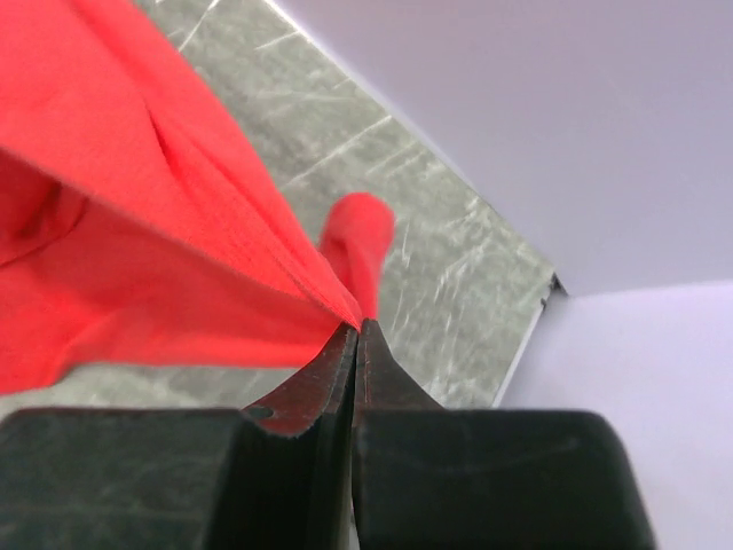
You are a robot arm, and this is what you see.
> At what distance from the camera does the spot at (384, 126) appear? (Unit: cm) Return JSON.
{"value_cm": 57.4}
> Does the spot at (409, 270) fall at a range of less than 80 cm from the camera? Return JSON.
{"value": true}
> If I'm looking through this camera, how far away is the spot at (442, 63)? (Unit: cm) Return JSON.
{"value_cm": 47.6}
